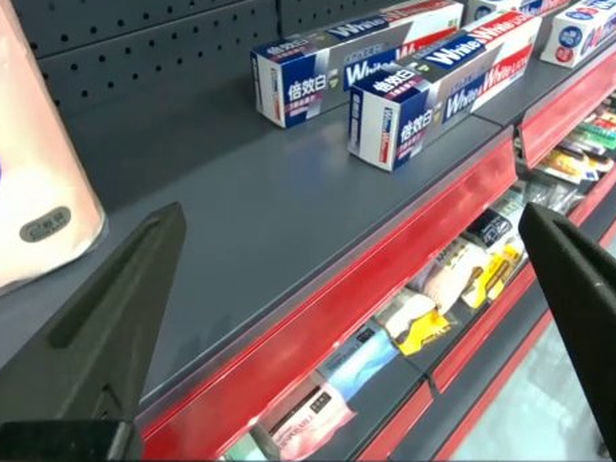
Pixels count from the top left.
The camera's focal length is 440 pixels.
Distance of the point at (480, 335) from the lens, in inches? around 28.6 inches
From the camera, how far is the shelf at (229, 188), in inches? around 12.7 inches
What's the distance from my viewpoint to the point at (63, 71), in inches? around 15.7 inches
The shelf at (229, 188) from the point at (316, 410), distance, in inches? around 14.7 inches
